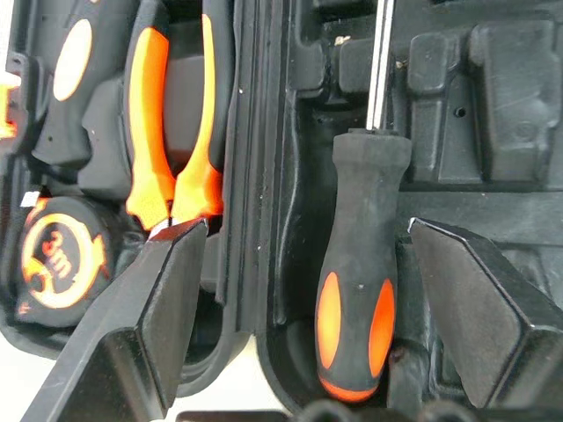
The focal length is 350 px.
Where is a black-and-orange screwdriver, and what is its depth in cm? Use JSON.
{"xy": [360, 273], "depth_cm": 9.8}
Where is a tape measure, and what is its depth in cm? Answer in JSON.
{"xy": [57, 258], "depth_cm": 15.0}
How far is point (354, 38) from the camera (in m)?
0.122
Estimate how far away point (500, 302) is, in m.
0.063
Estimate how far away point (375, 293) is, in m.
0.098
